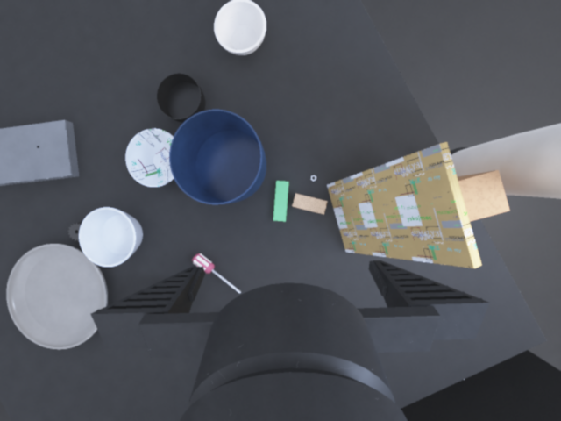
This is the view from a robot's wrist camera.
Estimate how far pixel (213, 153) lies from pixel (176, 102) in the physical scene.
12.2 cm.

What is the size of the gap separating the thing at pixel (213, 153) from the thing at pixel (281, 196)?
2.4 cm.

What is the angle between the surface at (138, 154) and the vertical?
44 deg.

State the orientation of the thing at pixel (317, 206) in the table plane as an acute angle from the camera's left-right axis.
14 deg.

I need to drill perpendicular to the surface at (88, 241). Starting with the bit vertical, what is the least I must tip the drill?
74 deg.

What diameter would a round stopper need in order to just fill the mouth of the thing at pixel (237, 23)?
8.3 cm.

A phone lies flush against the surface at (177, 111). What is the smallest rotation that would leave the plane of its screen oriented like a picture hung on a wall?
90 deg.

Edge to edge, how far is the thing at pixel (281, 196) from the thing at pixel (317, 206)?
1.0 cm.

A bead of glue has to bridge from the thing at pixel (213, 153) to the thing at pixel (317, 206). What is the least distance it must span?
6.4 cm.

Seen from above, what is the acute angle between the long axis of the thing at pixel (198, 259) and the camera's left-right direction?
37 deg.

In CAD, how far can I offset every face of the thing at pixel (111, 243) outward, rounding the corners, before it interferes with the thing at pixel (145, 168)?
6.1 cm.

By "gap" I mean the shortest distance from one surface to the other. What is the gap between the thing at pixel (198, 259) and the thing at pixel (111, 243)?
10.3 cm.

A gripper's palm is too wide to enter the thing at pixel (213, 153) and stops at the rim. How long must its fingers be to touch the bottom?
9.1 cm.

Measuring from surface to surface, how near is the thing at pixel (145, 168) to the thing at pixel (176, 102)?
2.6 cm.

